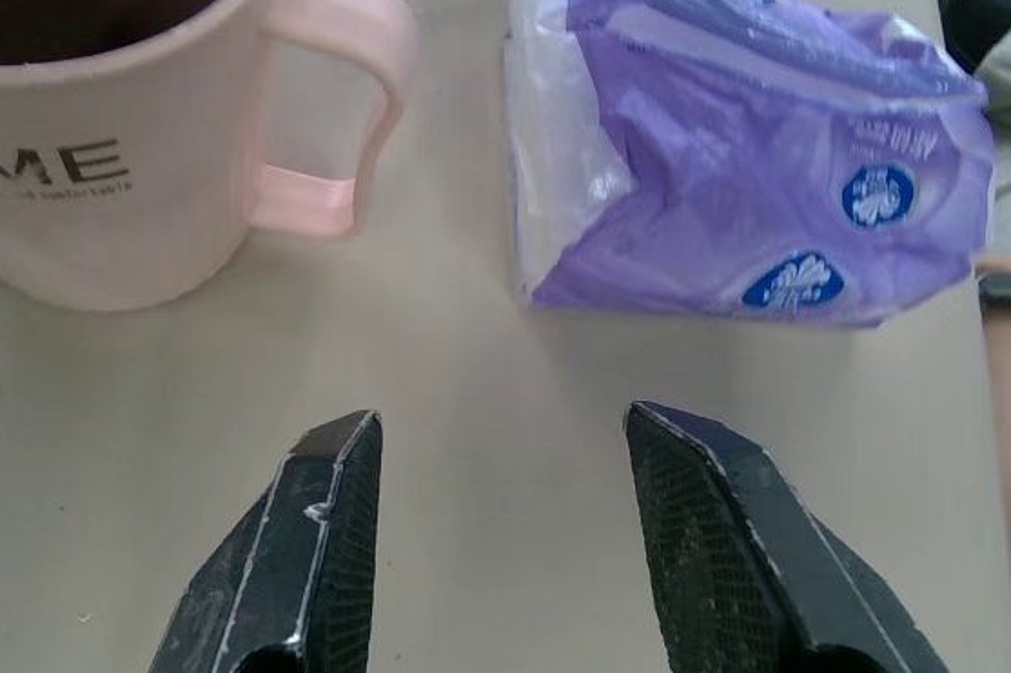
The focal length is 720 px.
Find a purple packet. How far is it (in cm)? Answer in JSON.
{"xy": [750, 173], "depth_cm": 17.0}
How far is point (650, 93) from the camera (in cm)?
17.0
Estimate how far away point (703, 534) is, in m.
0.07
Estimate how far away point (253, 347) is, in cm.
17.9
